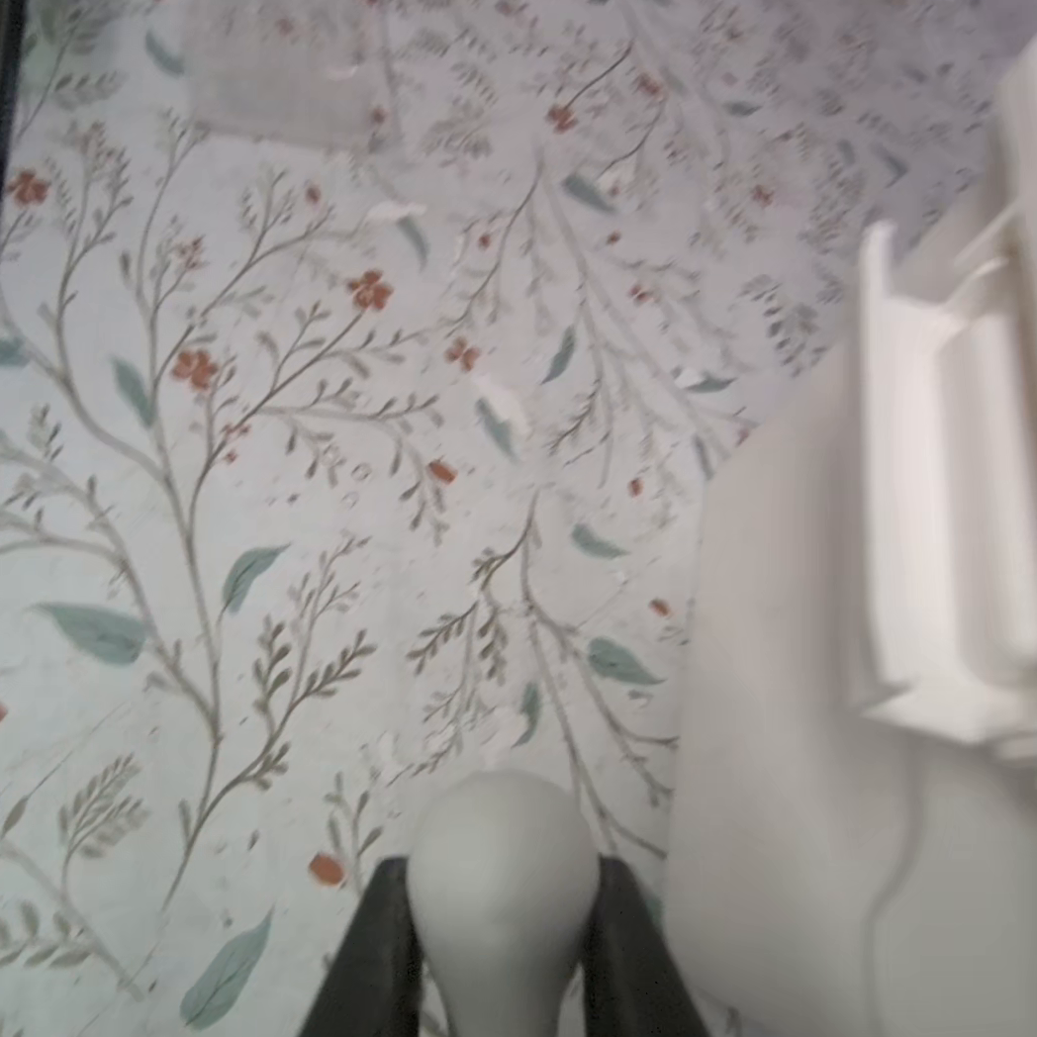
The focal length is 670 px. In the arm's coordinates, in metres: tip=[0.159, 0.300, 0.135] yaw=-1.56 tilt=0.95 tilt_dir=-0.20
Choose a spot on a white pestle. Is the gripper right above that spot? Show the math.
White pestle: at (501, 871)
Spot straight below the gripper: (496, 898)
Gap right in the image ≈ -0.005 m
Gap up in the image ≈ 0.004 m
Image right, in the arm's axes = (cos(yaw), sin(yaw)) = (cos(-1.56), sin(-1.56)) = (0.011, -1.000)
Image up, in the arm's axes = (-sin(yaw), cos(yaw)) = (1.000, 0.011)
Move = gap right × image right + gap up × image up = -0.005 × (0.011, -1.000) + 0.004 × (1.000, 0.011) = (0.004, 0.005) m
New position = tip + move = (0.159, 0.300) + (0.004, 0.005) = (0.163, 0.305) m
Distance to move = √(0.004² + 0.005²) = 0.006 m
Lined up (within 0.02 m)? 0.006 < 0.02, so yes
